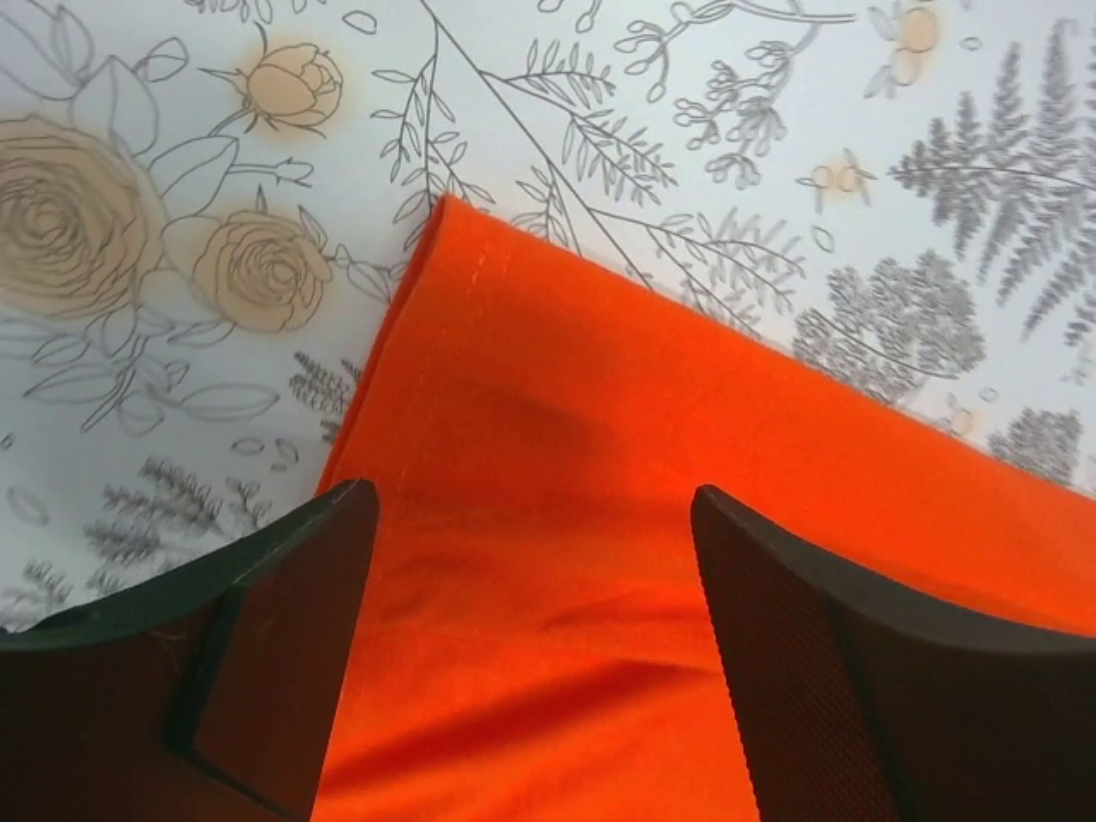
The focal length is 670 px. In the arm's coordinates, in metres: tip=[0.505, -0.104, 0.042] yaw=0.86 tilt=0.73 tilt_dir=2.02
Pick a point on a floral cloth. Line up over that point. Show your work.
Floral cloth: at (850, 178)
Where the gripper would land: (494, 464)
Gap right in the picture ~ 0.104 m
Gap up in the picture ~ 0.075 m
Picture right, in the arm's axes = (cos(yaw), sin(yaw)) = (cos(0.86), sin(0.86)) = (0.652, 0.758)
Picture up, in the arm's axes = (-sin(yaw), cos(yaw)) = (-0.758, 0.652)
Move = gap right * picture right + gap up * picture up = 0.104 * (0.652, 0.758) + 0.075 * (-0.758, 0.652) = (0.011, 0.128) m
Target = tip + move = (0.505, -0.104) + (0.011, 0.128) = (0.516, 0.024) m
Distance to move = sqrt(0.011**2 + 0.128**2) = 0.128 m
Lined up already (within 0.02 m)? 0.128 >= 0.02, so no
